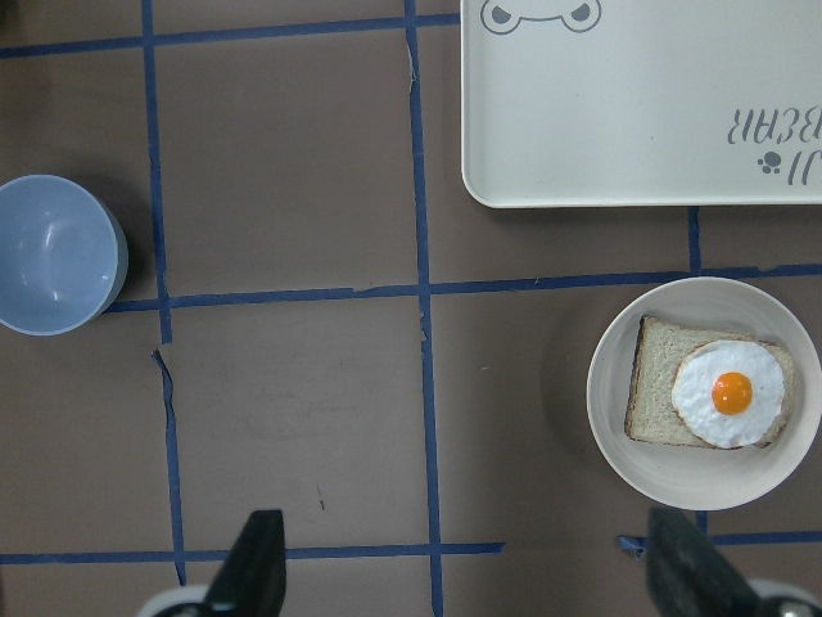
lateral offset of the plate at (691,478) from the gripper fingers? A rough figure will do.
right: 0.23 meters
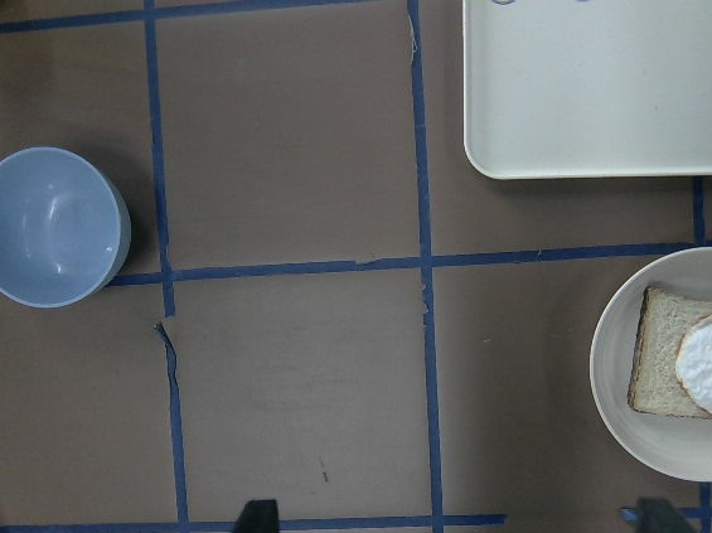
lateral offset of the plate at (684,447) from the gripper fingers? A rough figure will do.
right: 0.23 meters
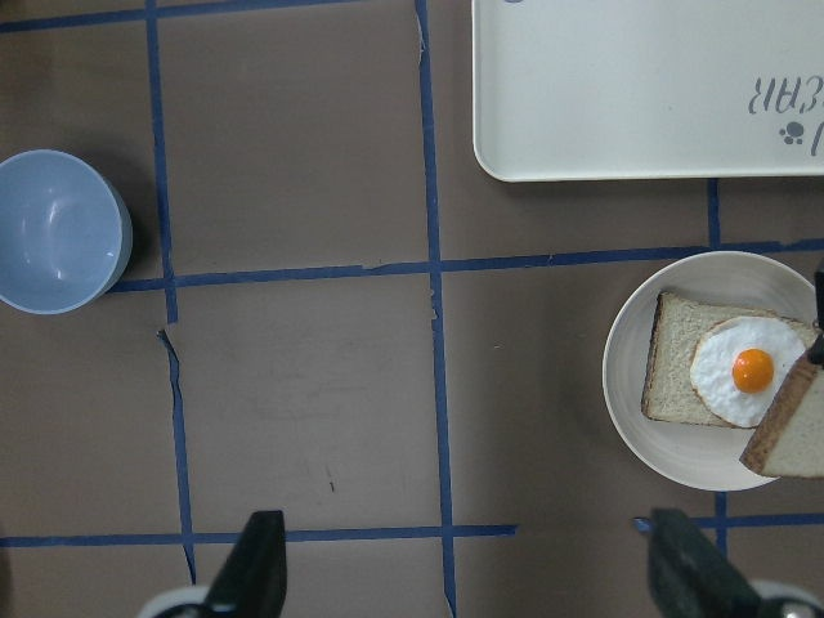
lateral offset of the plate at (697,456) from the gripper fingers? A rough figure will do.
right: 0.23 meters
